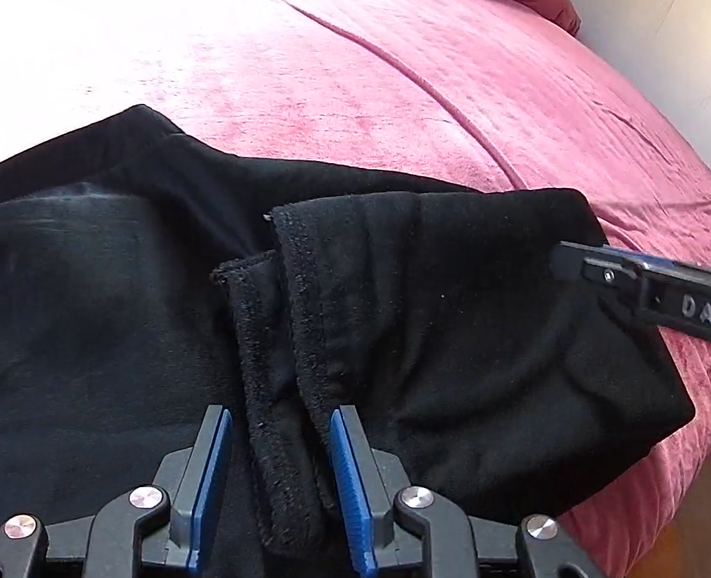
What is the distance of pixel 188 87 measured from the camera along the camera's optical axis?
28.6 centimetres

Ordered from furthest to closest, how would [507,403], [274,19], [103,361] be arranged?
[274,19] → [507,403] → [103,361]

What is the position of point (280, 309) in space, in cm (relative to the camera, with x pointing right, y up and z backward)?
(-3.1, -0.9, -17.4)

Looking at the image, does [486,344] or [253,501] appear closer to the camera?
[253,501]

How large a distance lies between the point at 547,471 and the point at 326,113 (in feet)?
0.928

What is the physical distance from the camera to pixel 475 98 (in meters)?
0.416

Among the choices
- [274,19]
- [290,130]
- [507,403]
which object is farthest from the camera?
[274,19]

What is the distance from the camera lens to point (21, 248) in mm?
157

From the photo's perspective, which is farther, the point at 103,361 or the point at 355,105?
the point at 355,105

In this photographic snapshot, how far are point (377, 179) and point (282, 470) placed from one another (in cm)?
15.8

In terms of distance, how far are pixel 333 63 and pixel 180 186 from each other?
24.4cm

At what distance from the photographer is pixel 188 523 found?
0.212 ft

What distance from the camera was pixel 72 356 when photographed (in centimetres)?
15.2

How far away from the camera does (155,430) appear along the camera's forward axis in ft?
0.490

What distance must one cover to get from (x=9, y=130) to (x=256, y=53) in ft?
0.748

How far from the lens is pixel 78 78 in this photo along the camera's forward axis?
0.266 m

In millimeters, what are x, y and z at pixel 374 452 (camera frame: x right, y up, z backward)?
(5, -38, -94)

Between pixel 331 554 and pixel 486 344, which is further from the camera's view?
pixel 486 344

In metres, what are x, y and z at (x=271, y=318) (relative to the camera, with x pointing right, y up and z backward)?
(-0.035, -0.012, -0.173)

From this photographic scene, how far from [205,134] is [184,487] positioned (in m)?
0.244

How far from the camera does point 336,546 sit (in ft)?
0.481

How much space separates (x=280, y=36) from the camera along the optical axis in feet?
1.242

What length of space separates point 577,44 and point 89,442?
1.510 metres
